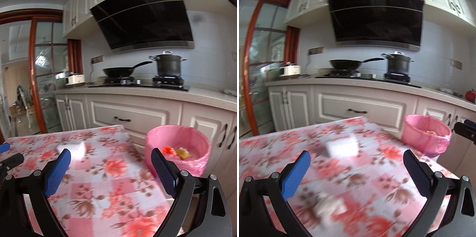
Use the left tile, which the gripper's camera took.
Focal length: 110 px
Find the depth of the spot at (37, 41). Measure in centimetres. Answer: 103.4
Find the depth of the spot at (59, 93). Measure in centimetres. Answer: 121.5
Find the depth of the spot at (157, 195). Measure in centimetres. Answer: 22.1
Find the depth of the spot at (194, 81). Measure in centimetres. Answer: 82.1
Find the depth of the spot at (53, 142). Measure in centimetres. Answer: 47.7
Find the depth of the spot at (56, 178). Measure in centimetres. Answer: 7.5
